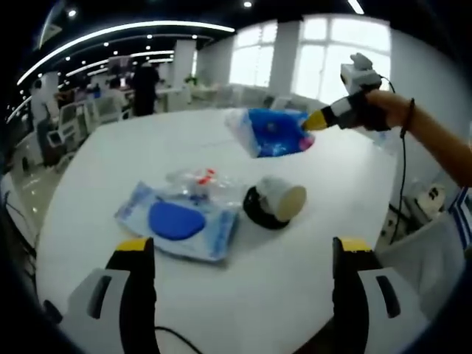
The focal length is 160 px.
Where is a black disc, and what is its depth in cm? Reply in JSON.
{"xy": [259, 212], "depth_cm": 27.7}
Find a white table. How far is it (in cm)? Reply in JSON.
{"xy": [331, 199], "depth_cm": 35.4}
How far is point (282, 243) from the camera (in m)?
0.242
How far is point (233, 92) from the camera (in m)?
2.480
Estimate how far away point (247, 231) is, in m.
0.257
